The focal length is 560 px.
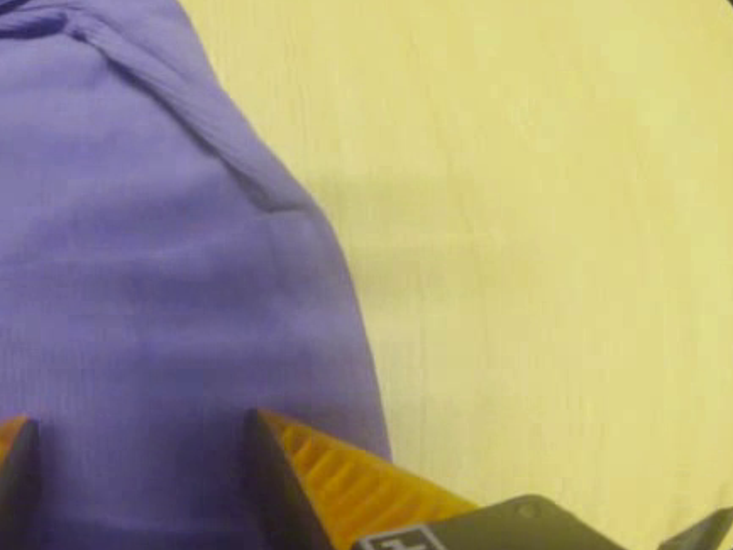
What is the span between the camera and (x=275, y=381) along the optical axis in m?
0.169

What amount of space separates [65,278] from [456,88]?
19.2 cm

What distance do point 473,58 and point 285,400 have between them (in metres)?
0.197

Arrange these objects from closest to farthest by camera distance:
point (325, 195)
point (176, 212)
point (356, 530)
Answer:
point (356, 530) → point (176, 212) → point (325, 195)

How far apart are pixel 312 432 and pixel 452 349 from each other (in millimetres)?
69

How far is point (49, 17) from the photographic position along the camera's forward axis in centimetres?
18.6

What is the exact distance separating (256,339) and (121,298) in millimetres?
47

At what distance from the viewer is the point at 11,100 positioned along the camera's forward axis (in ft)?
0.588

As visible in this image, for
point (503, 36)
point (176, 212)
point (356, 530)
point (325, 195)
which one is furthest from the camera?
point (503, 36)

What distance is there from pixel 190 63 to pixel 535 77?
173mm

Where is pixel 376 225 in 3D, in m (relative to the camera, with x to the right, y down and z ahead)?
(0.004, -0.020, 0.206)

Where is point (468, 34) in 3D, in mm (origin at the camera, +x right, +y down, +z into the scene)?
(63, -131, 257)

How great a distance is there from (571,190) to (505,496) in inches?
5.55

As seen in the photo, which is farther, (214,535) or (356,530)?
(214,535)

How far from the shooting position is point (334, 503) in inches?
4.41

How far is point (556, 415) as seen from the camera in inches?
7.82

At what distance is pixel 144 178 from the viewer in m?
0.180

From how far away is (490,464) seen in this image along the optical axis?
0.187 meters

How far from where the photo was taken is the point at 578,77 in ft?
0.863

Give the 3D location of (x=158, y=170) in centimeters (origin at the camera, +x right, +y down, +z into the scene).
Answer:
(-7.5, -4.3, 18.2)

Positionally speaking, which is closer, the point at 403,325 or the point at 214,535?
the point at 214,535

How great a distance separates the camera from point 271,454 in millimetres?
136

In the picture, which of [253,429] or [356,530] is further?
[253,429]
